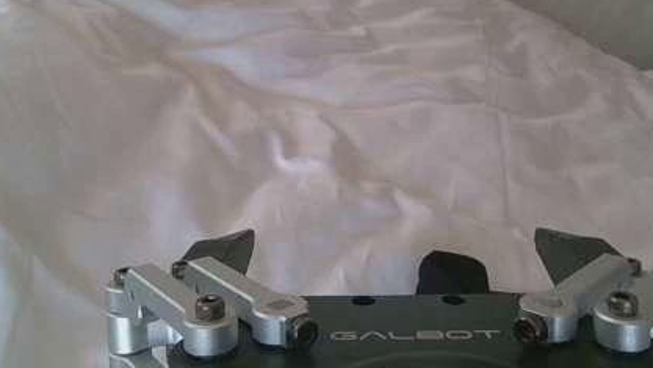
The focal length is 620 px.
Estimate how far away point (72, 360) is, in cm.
26.2
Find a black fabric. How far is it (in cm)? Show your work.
Pixel: (448, 273)
Opposite edges: (418, 273), (486, 273)
Apparent size = 486 − 418 = 68 px
Physical size ≈ 4.5 cm
Distance from the camera = focal length × physical size ÷ apparent size = 620 × 4.5 ÷ 68 = 41.0 cm
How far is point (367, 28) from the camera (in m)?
0.846
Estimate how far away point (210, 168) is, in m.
0.416
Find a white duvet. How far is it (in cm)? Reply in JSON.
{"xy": [271, 69], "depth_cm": 62.1}
